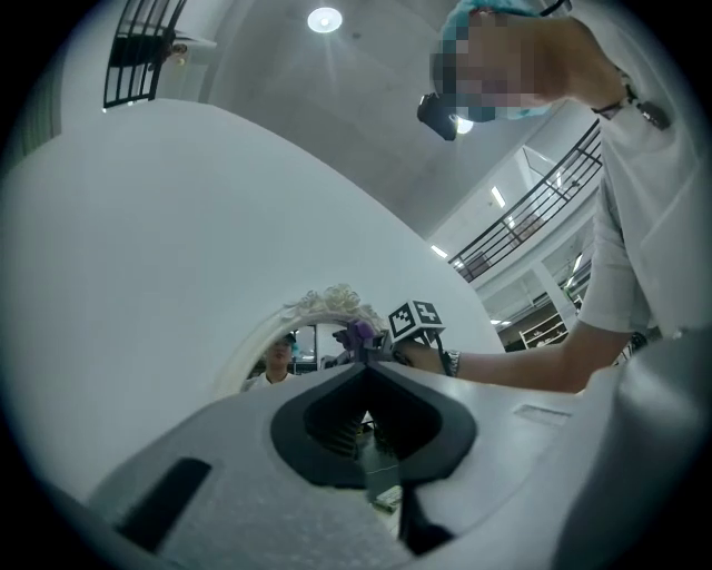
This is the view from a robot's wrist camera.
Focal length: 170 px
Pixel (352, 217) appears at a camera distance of 0.86 m.
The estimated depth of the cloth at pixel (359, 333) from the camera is 0.41 m.
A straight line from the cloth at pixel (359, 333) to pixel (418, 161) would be 4.53 m long.
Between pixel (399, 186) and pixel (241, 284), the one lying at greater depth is pixel (399, 186).
